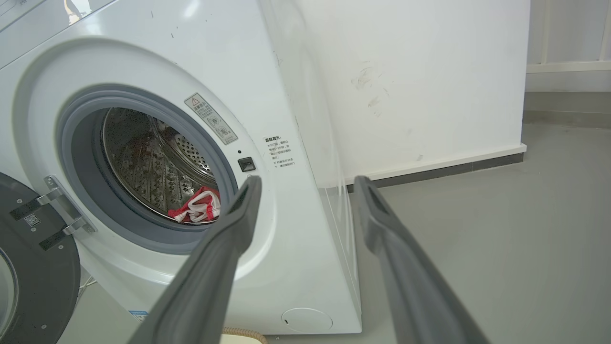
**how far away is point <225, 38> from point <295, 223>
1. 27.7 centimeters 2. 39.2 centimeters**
1. 27.7 centimeters

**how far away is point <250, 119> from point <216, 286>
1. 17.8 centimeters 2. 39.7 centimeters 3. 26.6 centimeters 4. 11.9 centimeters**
3. 26.6 centimeters

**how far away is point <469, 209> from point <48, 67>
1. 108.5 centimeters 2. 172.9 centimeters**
1. 108.5 centimeters

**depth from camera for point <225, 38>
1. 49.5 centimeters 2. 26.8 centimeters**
2. 26.8 centimeters

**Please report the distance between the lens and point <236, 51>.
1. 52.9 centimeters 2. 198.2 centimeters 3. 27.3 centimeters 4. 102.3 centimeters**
3. 27.3 centimeters

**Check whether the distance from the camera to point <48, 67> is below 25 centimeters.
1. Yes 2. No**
2. No

